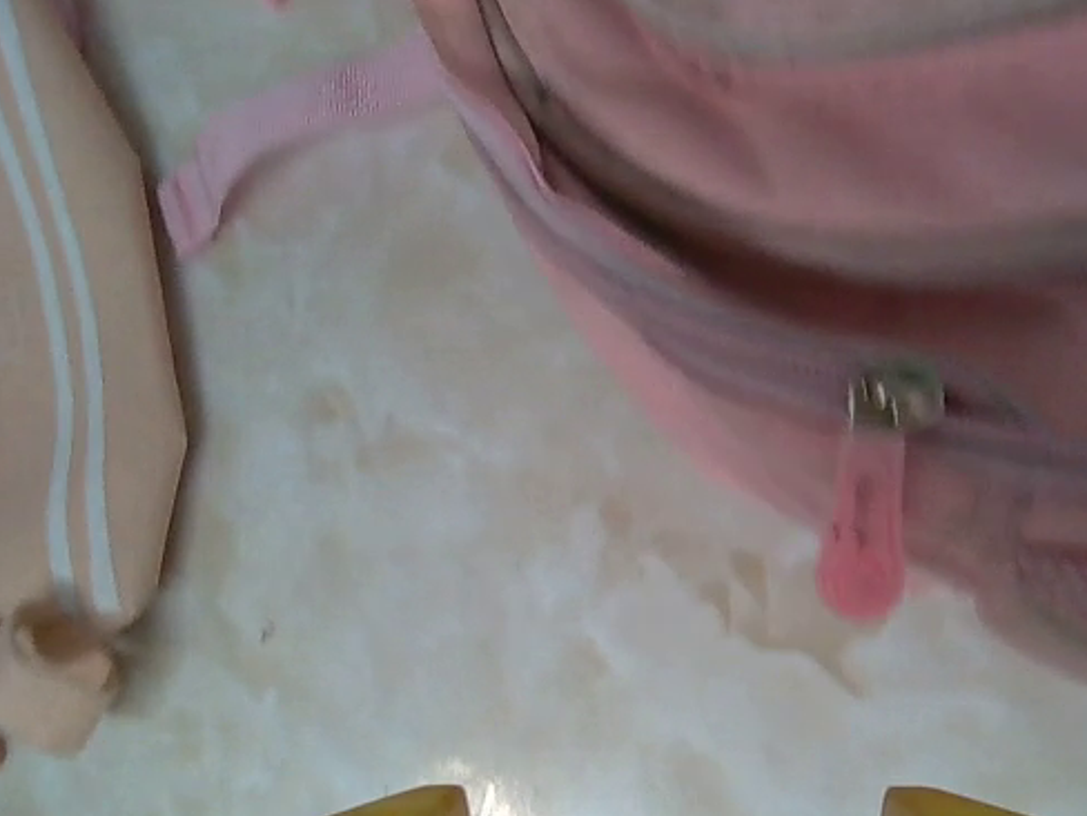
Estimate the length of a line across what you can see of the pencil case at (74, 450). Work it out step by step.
Actual size ~ 21.9 cm
Edge pixels: (74, 41), (74, 752)
Size in the image = 752 - 41 = 711 px
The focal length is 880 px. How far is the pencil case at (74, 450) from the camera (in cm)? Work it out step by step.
Distance from the camera = focal length * actual size / size in the image = 880 * 21.9 / 711 = 27.1 cm
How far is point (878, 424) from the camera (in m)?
0.13
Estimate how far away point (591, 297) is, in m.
0.14
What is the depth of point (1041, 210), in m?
0.15
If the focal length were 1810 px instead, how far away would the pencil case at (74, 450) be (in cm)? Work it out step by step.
Distance from the camera = focal length * actual size / size in the image = 1810 * 21.9 / 711 = 55.8 cm
